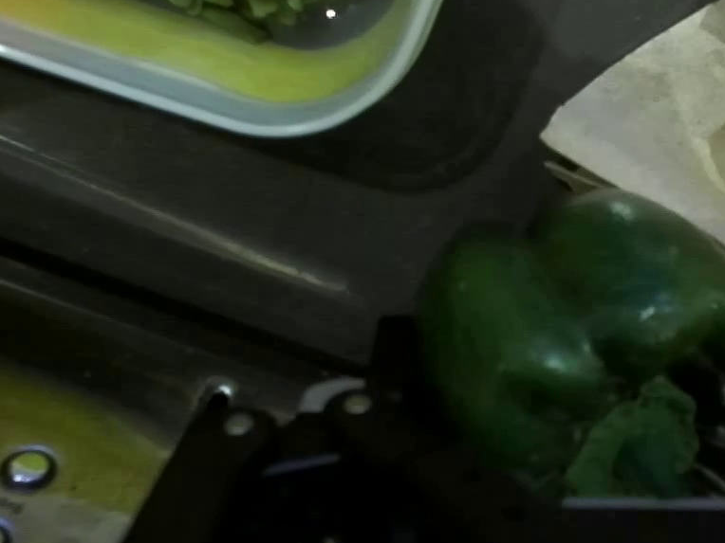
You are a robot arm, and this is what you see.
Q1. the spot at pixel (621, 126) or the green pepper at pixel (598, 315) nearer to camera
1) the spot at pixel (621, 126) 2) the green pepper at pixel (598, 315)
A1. 2

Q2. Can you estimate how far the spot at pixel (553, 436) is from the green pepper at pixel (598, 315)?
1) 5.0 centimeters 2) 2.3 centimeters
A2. 2

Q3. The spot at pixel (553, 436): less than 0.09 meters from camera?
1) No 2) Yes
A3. 1

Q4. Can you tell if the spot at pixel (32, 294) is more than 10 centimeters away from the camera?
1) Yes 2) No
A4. 1

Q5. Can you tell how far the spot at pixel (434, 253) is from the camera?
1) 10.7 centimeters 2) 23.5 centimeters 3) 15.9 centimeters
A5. 2

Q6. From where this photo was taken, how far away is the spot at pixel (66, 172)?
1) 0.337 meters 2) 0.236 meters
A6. 2

